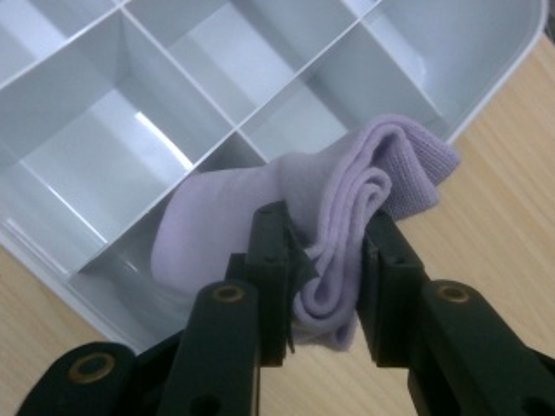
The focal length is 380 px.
**Question:** Distance to the surface at x=477, y=144 exceeds distance to the surface at x=323, y=52 by how much, in centimeters?
**Answer:** 8.0 cm.

**Question:** Distance to the surface at x=429, y=78 exceeds distance to the surface at x=344, y=65 by how much, in centimeters?
**Answer:** 3.9 cm.

**Question:** Distance to the surface at x=521, y=295 exceeds distance to the surface at x=288, y=139 by how much, in centimeters?
**Answer:** 3.6 cm.

**Question:** Depth of the surface at x=352, y=125 from the viewer, in centimeters?
**Answer:** 22.4 cm.

**Question:** If you stretched a string from the surface at x=323, y=52 straight to the surface at x=344, y=65, how long would it be, in centimeters?
**Answer:** 3.5 cm.

